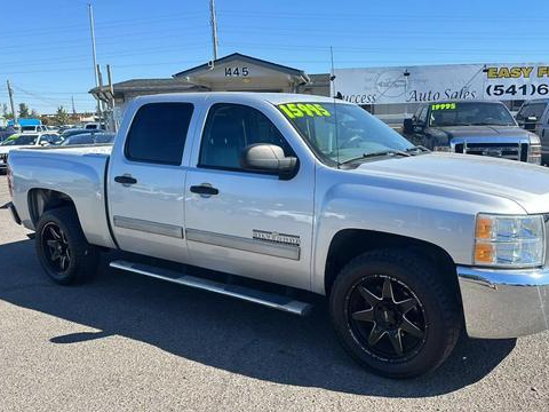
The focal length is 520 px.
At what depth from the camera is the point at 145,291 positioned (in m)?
5.33

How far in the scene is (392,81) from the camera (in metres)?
20.1

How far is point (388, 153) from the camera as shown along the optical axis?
4.10m

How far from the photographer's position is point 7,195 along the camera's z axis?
13766mm

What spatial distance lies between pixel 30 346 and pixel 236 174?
2075 mm

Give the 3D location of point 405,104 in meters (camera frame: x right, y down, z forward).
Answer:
(5.19, -4.01, 20.32)

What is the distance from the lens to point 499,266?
2953mm

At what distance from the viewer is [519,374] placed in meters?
3.33

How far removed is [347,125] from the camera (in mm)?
4301

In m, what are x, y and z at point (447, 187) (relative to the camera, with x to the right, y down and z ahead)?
(1.06, -0.12, 3.12)

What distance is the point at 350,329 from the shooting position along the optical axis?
350 centimetres

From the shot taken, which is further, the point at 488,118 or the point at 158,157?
the point at 488,118

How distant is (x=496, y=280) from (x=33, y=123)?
7965 cm

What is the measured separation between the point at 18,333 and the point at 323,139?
295 centimetres

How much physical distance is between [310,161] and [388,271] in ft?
3.08

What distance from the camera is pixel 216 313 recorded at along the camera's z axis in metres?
4.65

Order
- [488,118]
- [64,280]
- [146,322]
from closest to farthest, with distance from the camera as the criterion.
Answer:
1. [146,322]
2. [64,280]
3. [488,118]

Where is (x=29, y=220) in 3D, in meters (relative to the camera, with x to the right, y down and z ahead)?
(-2.79, 0.16, 6.03)

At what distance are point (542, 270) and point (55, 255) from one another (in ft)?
15.6

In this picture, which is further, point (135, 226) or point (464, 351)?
point (135, 226)

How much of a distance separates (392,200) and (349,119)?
1.39 metres

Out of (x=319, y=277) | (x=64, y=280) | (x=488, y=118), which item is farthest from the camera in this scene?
(x=488, y=118)

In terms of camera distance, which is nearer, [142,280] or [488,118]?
[142,280]
